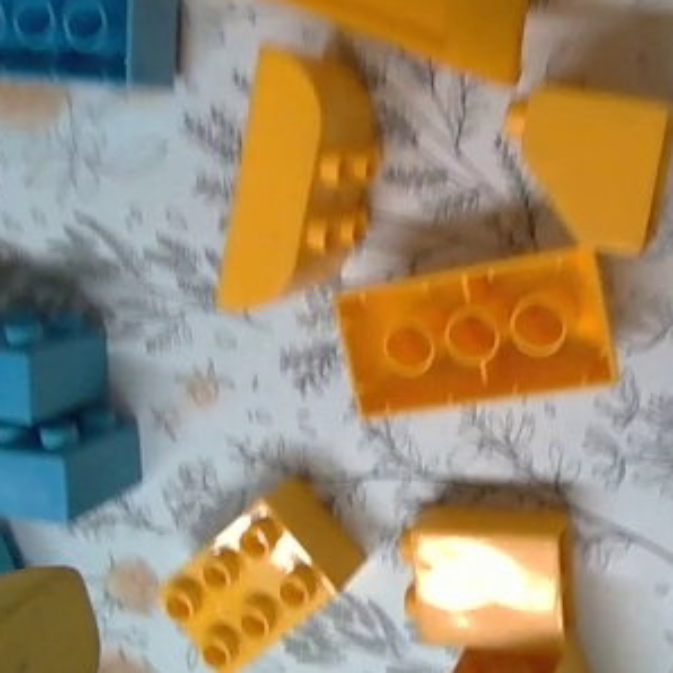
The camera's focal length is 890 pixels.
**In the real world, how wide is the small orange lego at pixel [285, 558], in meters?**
0.032 m

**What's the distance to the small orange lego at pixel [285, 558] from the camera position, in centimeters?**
23.0 cm

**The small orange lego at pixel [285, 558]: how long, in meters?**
0.051 m

